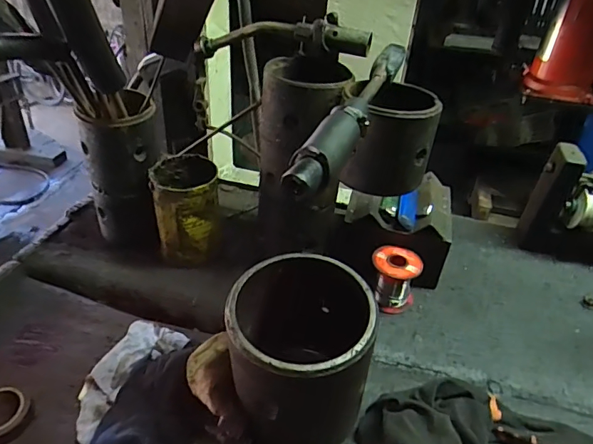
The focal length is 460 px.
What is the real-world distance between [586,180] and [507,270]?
14.3cm

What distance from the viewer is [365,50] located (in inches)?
17.97

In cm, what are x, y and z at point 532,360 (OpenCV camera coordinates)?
(24.1, 14.1, 46.5)

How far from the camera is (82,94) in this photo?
438mm

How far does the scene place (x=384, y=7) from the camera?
66.8 centimetres

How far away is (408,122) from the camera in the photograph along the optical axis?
0.377 m

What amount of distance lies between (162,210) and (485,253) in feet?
1.365

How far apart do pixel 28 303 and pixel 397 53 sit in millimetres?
457

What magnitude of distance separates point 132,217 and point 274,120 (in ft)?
0.686

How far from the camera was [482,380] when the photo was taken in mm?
445

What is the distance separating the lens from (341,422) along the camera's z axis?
39.8 cm

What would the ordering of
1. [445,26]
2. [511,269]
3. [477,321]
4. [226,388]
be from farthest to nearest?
[445,26] → [511,269] → [477,321] → [226,388]

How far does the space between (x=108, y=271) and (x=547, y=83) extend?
0.742 metres

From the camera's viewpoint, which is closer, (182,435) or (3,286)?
(182,435)

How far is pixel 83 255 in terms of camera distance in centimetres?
53.9

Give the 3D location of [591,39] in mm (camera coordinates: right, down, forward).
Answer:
(468, -290, 724)

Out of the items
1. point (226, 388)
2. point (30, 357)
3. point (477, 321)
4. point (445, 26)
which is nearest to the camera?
point (226, 388)

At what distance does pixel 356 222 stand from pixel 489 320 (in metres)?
0.184

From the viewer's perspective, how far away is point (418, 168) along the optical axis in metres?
0.412

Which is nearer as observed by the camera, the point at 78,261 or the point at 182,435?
the point at 182,435

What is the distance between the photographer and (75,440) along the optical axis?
15.03 inches

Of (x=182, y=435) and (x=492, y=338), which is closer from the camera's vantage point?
(x=182, y=435)

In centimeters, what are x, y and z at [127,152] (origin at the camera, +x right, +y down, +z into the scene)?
(-17.7, -7.3, 47.8)
